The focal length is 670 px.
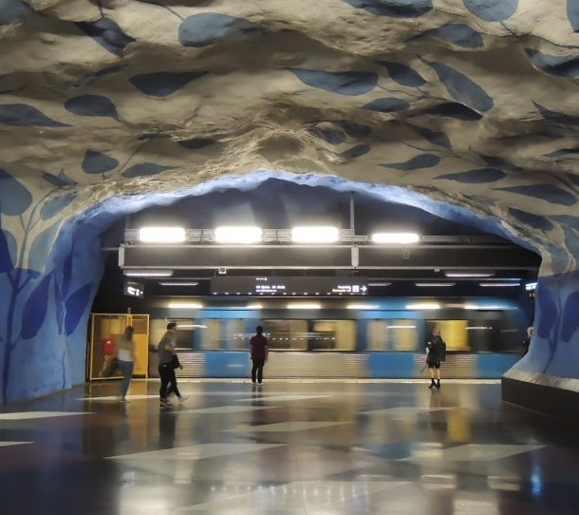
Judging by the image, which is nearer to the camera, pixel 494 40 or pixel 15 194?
pixel 494 40

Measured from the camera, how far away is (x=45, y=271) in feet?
45.1

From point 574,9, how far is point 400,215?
11.7m

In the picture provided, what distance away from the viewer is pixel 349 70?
7.85 metres

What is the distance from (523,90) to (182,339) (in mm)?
14079

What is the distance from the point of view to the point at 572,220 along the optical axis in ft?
37.1

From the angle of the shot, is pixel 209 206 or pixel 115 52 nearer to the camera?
pixel 115 52

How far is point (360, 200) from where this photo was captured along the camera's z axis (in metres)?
16.5

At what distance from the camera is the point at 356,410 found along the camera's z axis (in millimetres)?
11707

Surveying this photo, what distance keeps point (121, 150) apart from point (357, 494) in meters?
7.00

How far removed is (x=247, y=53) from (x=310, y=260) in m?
8.54

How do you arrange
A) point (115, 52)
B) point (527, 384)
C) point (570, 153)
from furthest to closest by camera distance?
point (527, 384), point (570, 153), point (115, 52)

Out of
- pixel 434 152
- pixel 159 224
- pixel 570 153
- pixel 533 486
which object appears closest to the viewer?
pixel 533 486

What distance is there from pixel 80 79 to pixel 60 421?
4.98 meters

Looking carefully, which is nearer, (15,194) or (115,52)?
(115,52)

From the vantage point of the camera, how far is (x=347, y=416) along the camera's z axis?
35.2 feet

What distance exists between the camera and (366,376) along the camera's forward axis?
771 inches

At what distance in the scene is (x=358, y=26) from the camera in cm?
649

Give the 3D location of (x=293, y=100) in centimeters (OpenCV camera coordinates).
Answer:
(5, -209, 883)

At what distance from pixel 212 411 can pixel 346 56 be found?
638 centimetres

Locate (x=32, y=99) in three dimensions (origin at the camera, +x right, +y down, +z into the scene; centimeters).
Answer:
(-322, -198, 817)

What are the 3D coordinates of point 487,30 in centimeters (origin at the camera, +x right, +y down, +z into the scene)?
(175, -201, 595)

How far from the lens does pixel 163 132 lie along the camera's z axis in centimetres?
971
